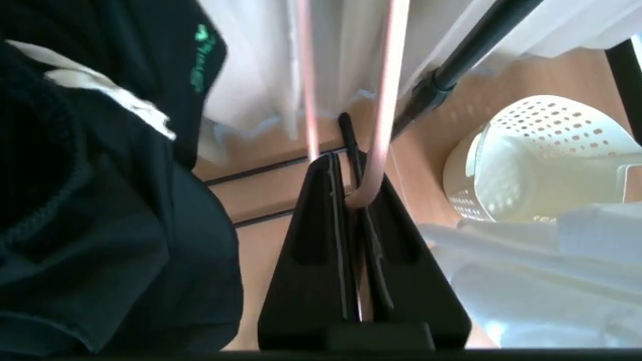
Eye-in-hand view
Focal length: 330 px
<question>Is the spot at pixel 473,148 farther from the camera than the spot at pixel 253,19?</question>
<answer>Yes</answer>
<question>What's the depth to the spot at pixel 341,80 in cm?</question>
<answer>87.6 centimetres, roughly.</answer>
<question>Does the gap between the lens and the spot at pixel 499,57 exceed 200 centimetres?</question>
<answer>No</answer>
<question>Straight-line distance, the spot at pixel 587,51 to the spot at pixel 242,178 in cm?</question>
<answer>~131.9 centimetres</answer>
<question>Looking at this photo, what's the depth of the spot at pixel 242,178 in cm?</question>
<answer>Approximately 116.3 centimetres.</answer>
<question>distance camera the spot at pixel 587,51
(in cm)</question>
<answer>118.8 centimetres, roughly.</answer>
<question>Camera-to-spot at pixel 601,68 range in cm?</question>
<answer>I'd estimate 118.1 centimetres.</answer>
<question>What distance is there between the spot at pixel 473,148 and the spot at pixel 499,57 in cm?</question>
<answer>roughly 38.7 centimetres</answer>
